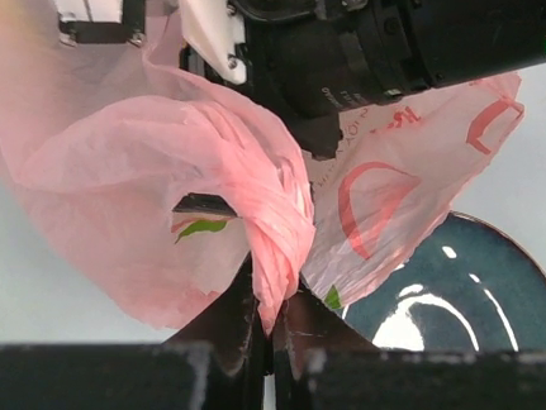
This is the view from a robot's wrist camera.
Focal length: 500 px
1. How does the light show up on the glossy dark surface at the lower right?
It makes bright white reflections, including curved streaks.
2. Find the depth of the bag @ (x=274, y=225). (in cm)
11.7 cm from the camera.
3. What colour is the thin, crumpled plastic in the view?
Pink
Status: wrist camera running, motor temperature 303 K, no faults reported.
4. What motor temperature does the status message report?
The status message reports a motor temperature of 303 K.
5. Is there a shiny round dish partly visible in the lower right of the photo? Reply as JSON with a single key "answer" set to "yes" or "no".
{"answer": "yes"}
